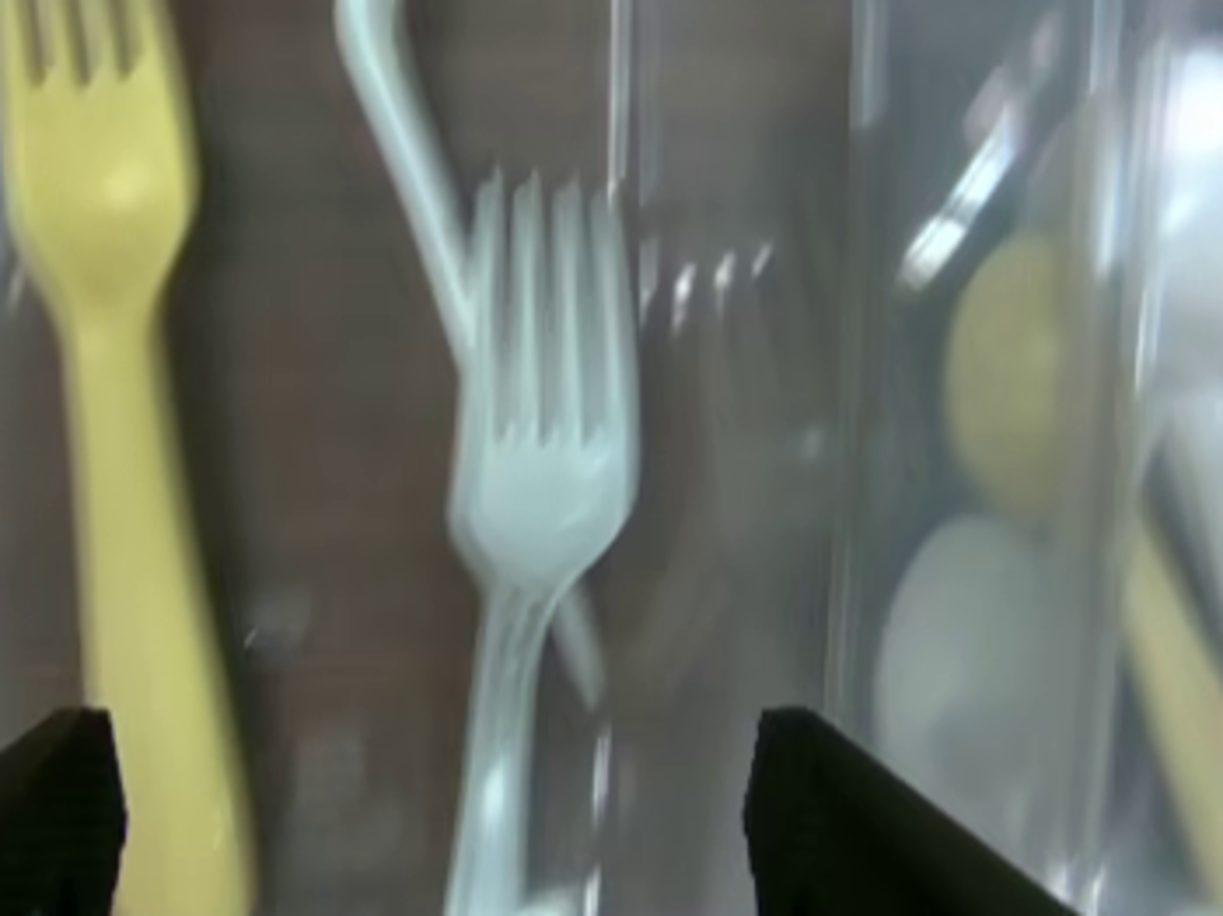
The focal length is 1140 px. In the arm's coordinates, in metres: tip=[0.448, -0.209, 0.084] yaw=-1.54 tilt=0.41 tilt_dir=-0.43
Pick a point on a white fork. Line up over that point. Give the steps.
White fork: pixel (550, 382)
Spot straight below the gripper: (335, 522)
Offset right in the picture ≈ 0.035 m
Offset up in the picture ≈ 0.023 m
Picture right, in the arm's axes = (cos(yaw), sin(yaw)) = (cos(-1.54), sin(-1.54)) = (0.031, -1.000)
Picture up, in the arm's axes = (-sin(yaw), cos(yaw)) = (1.000, 0.031)
Move = offset right × picture right + offset up × picture up = 0.035 × (0.031, -1.000) + 0.023 × (1.000, 0.031) = (0.024, -0.034) m
New position = tip + move = (0.448, -0.209) + (0.024, -0.034) = (0.472, -0.243) m
Distance to move = √(0.024² + (-0.034)²) = 0.042 m
Already lined up (within 0.02 m)? 0.042 ≥ 0.02, so no
